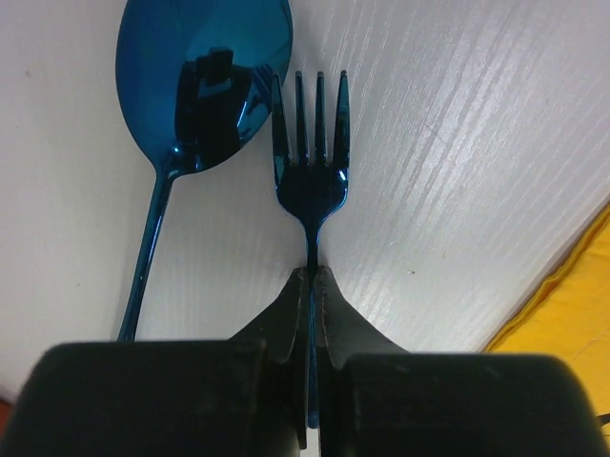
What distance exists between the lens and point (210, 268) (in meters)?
0.150

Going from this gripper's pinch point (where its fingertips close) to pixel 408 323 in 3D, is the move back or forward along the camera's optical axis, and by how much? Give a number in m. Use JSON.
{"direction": "forward", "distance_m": 0.020}

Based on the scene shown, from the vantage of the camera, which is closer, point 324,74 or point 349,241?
point 324,74

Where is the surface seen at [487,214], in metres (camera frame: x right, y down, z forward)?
(0.063, -0.005, 0.132)

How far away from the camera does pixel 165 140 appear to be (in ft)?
0.350

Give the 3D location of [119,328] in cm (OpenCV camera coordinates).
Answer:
(-9.1, 4.8, 17.7)

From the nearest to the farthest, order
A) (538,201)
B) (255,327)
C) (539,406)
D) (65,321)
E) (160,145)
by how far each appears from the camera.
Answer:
(539,406) → (255,327) → (160,145) → (538,201) → (65,321)

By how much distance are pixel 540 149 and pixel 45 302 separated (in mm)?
207

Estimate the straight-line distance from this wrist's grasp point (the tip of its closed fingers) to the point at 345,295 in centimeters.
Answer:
1.9

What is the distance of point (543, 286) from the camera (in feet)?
0.494

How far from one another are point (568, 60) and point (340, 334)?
96 mm

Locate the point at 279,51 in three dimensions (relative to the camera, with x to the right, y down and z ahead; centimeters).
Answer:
(-0.8, -4.7, 9.8)

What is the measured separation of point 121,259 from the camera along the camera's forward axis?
14.9cm

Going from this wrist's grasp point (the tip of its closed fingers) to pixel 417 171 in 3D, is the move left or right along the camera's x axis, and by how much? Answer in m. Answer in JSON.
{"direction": "right", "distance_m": 0.035}

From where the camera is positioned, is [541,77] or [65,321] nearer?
[541,77]

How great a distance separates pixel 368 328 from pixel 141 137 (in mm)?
82

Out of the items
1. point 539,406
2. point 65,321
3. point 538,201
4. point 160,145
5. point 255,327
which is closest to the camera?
point 539,406

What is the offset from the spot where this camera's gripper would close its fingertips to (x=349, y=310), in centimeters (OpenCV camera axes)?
(0.9, 0.2, -5.2)

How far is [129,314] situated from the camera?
0.166 meters

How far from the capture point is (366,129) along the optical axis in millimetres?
114

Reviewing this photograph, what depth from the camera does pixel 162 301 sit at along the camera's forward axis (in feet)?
0.536

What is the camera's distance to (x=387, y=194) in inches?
5.04

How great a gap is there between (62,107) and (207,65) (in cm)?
5.0

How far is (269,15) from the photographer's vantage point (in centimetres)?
9.3

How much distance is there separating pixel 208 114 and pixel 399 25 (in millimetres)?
57

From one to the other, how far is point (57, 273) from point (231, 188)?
0.090 meters
